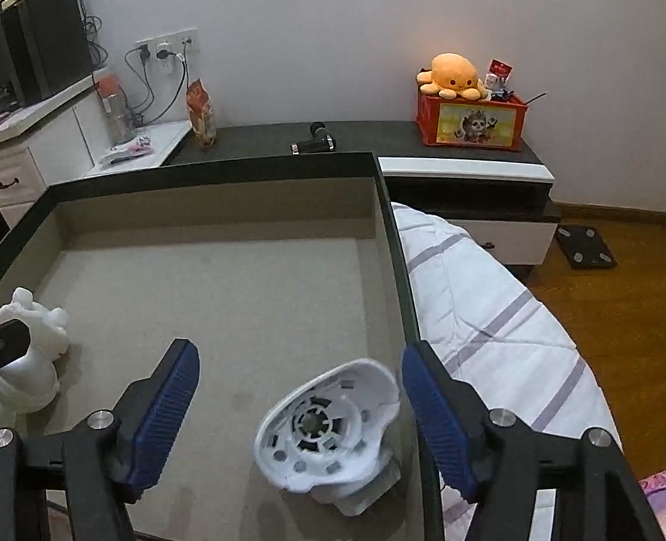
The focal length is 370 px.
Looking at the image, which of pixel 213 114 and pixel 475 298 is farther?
pixel 213 114

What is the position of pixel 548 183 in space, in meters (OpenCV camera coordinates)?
(0.640, -0.245, 0.933)

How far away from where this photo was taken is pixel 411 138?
3.611ft

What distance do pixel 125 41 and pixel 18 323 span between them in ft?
4.375

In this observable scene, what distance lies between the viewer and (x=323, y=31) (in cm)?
100.9

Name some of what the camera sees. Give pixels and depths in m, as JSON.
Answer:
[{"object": "box", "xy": [401, 263], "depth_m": 0.169}, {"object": "astronaut", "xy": [29, 351], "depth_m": 0.150}]

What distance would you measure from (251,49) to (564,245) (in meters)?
1.389

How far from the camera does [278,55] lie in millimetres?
1065

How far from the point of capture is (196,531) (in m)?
0.125

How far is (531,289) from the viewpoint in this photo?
3.801ft

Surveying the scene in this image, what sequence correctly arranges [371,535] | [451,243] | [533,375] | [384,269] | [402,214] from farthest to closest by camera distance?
[402,214] → [451,243] → [384,269] → [533,375] → [371,535]

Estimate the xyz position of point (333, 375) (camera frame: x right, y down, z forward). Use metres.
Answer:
(0.000, 0.038, 0.131)

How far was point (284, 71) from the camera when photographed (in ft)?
3.626

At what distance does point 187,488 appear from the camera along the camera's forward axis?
140 mm

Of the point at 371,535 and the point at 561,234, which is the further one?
the point at 561,234

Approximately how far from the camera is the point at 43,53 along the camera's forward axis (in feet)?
2.386

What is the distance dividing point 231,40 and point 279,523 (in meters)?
1.285

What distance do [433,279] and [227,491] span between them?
0.566 ft
